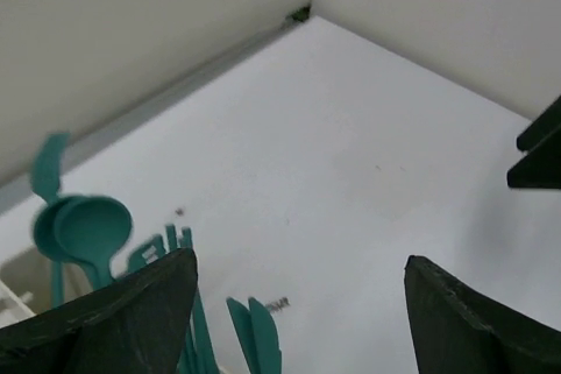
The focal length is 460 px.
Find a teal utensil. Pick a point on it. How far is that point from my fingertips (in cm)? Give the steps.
Where the fingertips would meet: at (297, 262), depth: about 14.9 cm
Teal utensil: at (92, 227), depth: about 26.5 cm
Forward = object depth - fingertip depth = 26.5 - 14.9 = 11.6 cm
Right of the fingertips: about -12.4 cm
Down from the fingertips: about -0.7 cm
Total distance = sqrt(forward^2 + right^2 + down^2) = sqrt(11.6^2 + (-12.4)^2 + (-0.7)^2) = 17.0 cm
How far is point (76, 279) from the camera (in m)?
0.305
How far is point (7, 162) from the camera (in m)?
0.548
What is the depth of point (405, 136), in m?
0.704
